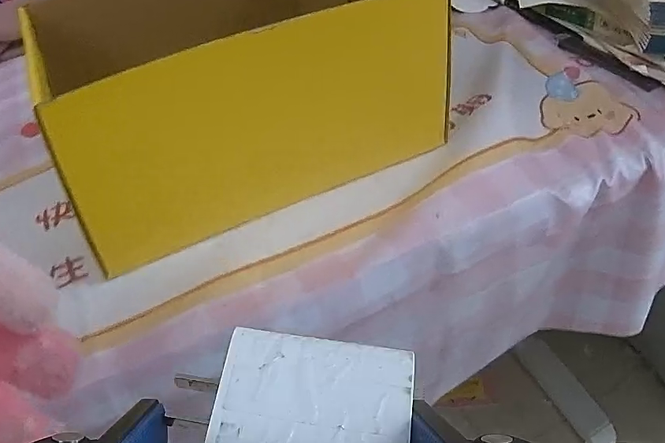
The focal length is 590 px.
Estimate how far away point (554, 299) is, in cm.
42.4
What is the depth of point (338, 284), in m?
0.310
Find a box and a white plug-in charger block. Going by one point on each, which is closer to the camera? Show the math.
Box: pixel (243, 142), depth: about 31.3 cm
White plug-in charger block: pixel (310, 428), depth: about 12.5 cm
Depths: 12.5 < 31.3
Closer: white plug-in charger block
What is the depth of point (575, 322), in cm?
46.0
